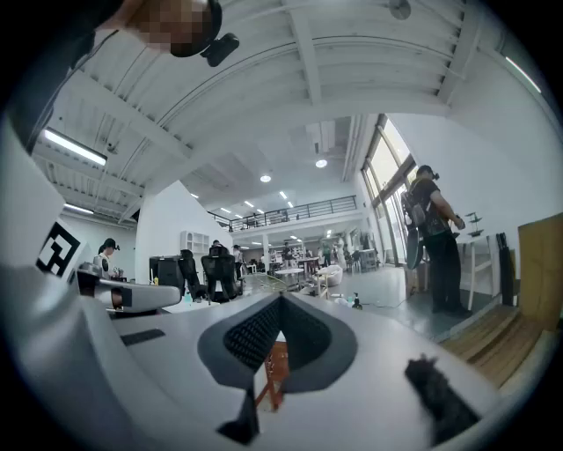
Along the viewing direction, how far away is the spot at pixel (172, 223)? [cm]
312.9 centimeters

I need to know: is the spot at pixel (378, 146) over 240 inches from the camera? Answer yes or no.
no

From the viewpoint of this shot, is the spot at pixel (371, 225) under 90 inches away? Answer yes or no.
no

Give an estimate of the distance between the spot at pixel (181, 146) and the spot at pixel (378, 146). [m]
5.306 meters

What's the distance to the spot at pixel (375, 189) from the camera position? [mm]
4646 millimeters

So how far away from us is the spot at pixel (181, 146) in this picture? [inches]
57.1 inches

